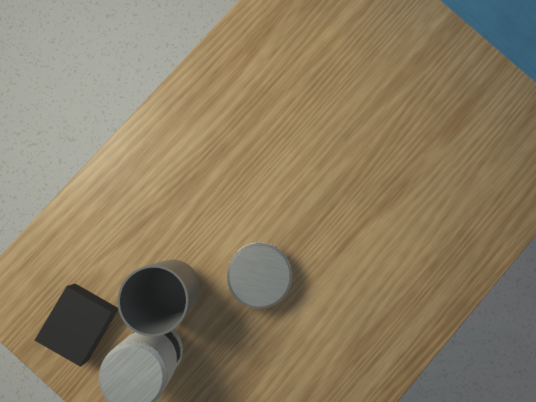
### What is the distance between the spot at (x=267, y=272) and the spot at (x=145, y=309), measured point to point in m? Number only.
0.162

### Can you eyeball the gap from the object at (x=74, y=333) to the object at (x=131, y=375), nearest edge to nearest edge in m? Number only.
0.033

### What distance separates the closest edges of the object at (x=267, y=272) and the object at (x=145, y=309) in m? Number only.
0.039

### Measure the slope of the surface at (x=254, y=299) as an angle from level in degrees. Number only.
0

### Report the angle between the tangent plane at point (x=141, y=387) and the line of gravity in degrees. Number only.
90

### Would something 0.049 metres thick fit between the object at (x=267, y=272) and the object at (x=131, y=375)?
Yes.

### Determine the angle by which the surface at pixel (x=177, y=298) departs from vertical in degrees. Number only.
90

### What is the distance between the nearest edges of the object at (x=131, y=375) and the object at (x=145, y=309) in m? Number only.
0.009

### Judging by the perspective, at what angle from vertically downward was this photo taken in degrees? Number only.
4

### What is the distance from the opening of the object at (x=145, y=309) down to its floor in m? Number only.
0.103

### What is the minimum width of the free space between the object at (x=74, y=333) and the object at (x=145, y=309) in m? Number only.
0.038

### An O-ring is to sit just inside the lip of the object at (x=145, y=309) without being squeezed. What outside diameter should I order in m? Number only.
0.073

